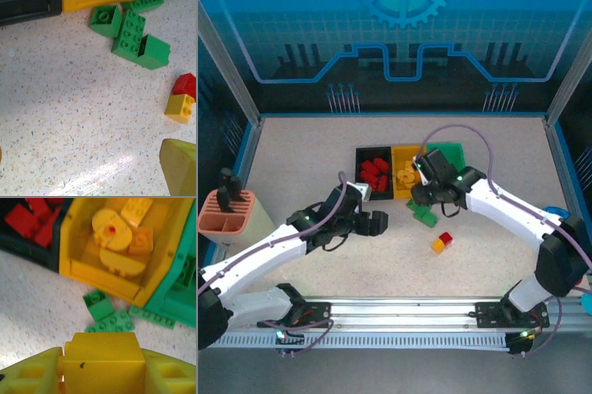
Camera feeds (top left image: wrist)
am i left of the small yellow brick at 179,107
yes
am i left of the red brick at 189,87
yes
